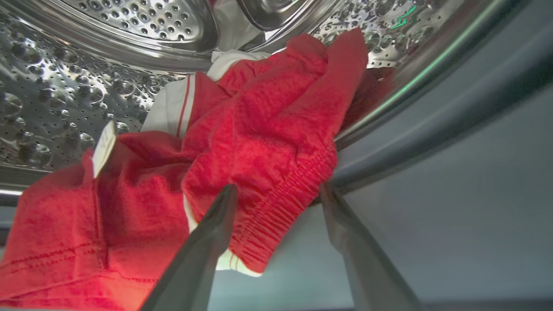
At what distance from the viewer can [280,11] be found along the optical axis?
275 millimetres

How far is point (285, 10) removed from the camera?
274 millimetres

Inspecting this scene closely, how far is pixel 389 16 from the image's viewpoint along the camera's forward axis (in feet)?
0.807

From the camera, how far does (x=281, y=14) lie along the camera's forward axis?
0.275m

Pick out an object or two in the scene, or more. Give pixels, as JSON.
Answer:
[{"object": "grey gasket", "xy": [453, 121]}, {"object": "perforated steel drum", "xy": [65, 86]}, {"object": "clothes", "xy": [259, 130]}]

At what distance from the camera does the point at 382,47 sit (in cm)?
25.7
